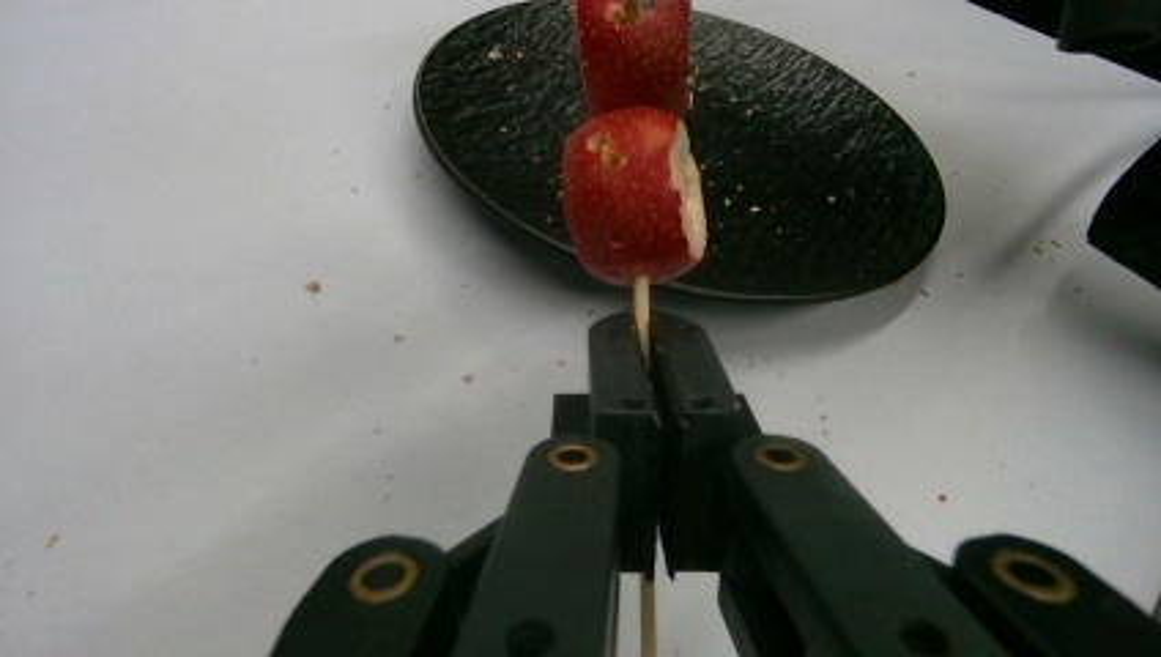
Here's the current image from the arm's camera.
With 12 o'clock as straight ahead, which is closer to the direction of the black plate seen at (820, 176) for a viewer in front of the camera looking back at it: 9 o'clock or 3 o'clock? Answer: 9 o'clock
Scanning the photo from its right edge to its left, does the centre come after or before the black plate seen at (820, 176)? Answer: after
